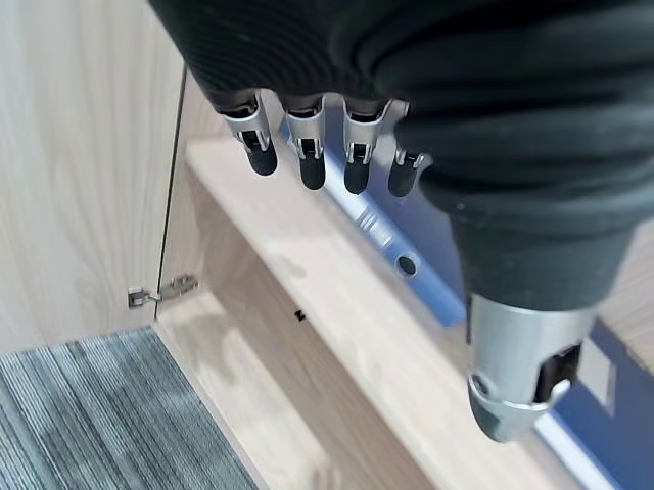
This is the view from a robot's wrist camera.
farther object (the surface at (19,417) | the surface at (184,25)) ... The surface at (19,417)
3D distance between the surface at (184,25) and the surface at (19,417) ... 63.1 cm
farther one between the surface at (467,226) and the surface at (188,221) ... The surface at (188,221)
